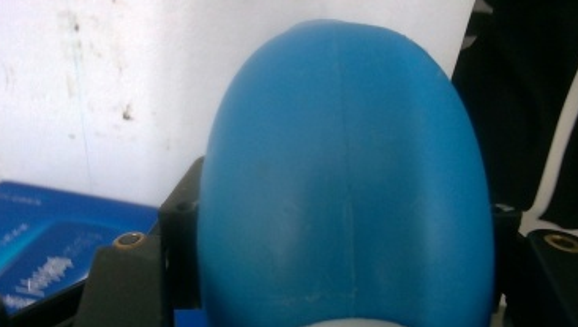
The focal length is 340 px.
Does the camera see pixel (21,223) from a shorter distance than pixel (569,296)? no
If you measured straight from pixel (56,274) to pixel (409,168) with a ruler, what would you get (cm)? 26.1
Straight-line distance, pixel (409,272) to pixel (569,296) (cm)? 2.8
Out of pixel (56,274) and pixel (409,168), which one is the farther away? pixel (56,274)
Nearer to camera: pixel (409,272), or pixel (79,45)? pixel (409,272)
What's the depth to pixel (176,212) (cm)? 7.7
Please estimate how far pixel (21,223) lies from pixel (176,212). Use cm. 27.8
